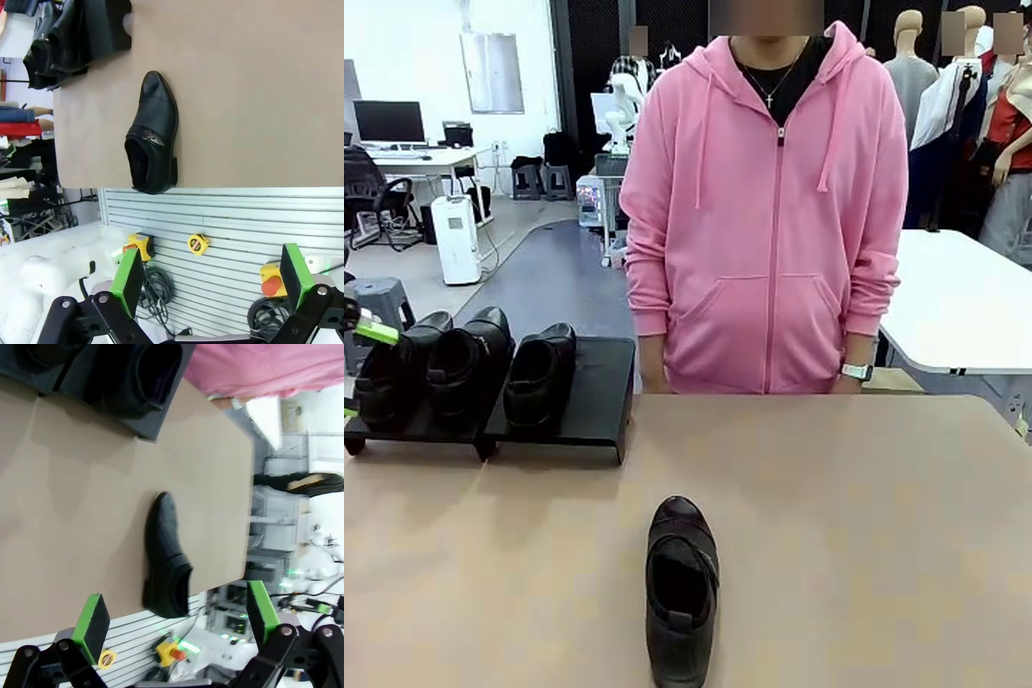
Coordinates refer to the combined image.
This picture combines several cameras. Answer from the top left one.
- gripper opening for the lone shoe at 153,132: 10.4 cm
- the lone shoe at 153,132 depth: 52.3 cm
